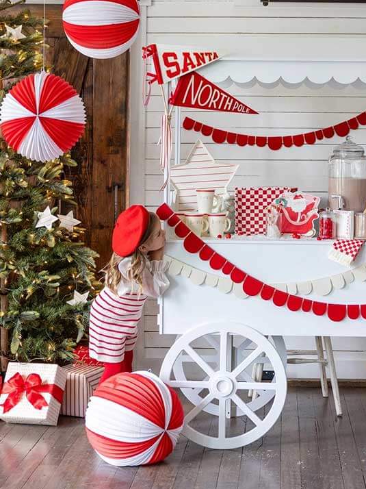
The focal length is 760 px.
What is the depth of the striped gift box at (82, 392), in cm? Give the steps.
Edge pixels: (82, 363), (82, 418)
True span: about 28.1 cm
Span in the image = 418 - 363 = 55 px
Distance from the camera = focal length * true span / span in the image = 760 * 28.1 / 55 = 388.3 cm
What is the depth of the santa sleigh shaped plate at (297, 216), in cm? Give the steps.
Edge pixels: (274, 203), (319, 203)
True span: about 21.5 cm
Span in the image = 319 - 274 = 45 px
Distance from the camera = focal length * true span / span in the image = 760 * 21.5 / 45 = 363.1 cm
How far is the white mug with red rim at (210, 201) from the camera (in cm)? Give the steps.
Edge pixels: (196, 201), (222, 201)
True span: about 12.4 cm
Span in the image = 222 - 196 = 26 px
Distance from the camera = focal length * true span / span in the image = 760 * 12.4 / 26 = 362.5 cm
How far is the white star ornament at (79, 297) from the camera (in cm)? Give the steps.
Edge pixels: (67, 302), (87, 302)
True span: about 10.7 cm
Span in the image = 87 - 67 = 20 px
Distance from the camera = focal length * true span / span in the image = 760 * 10.7 / 20 = 406.6 cm
